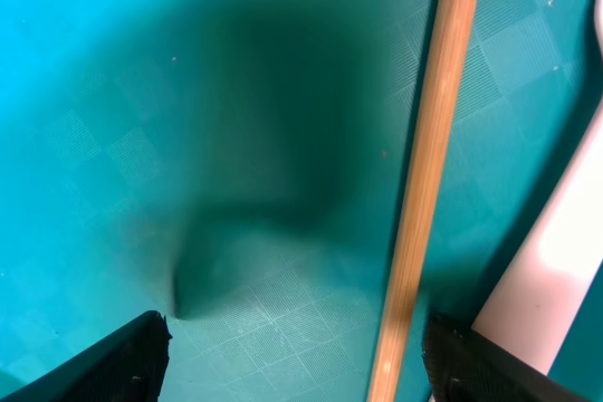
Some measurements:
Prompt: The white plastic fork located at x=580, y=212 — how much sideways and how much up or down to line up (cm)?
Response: You'd go 6.4cm to the right and 3.5cm up.

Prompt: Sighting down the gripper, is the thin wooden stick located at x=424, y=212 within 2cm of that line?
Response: No.

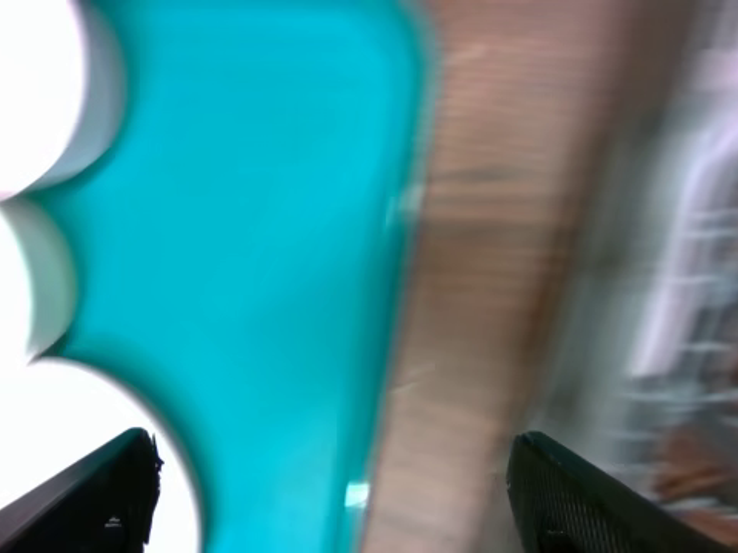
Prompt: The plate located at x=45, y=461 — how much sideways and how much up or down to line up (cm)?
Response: You'd go 19.9cm to the left and 18.7cm down.

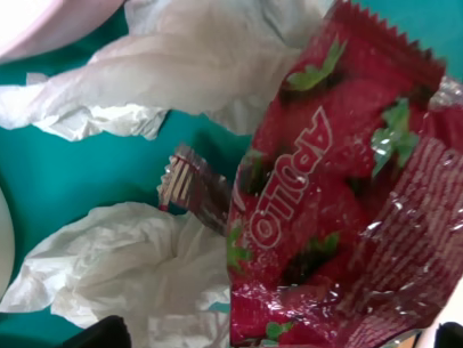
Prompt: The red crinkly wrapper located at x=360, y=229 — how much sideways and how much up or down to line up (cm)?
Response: You'd go 1.7cm to the right and 3.5cm up.

